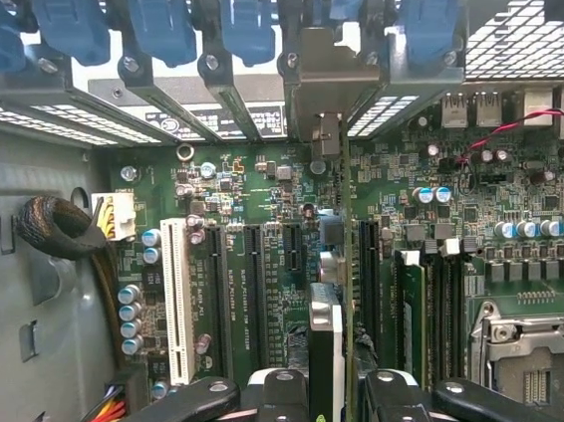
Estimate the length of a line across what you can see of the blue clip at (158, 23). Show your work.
Physical size ≈ 1.2 cm
Edges: (134, 29), (188, 16)
Size in pixels = √((188 − 134)² + (29 − 16)²) = 56 px
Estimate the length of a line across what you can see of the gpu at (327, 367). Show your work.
Physical size ≈ 1.1 cm
Edges: (309, 367), (344, 367)
Size in pixels = 344 − 309 = 35 px
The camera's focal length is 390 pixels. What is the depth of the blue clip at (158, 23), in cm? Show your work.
Depth = focal length × physical size ÷ size in pixels = 390 × 1.2 ÷ 56 = 8.4 cm
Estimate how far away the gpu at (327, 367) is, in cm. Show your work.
Depth = focal length × physical size ÷ size in pixels = 390 × 1.1 ÷ 35 = 12.3 cm
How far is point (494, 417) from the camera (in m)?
0.085
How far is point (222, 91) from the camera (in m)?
0.107
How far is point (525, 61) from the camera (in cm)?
15.1
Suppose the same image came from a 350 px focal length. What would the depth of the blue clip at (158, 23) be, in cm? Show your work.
Depth = focal length × physical size ÷ size in pixels = 350 × 1.2 ÷ 56 = 7.5 cm
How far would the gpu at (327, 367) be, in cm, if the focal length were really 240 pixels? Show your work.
Depth = focal length × physical size ÷ size in pixels = 240 × 1.1 ÷ 35 = 7.5 cm
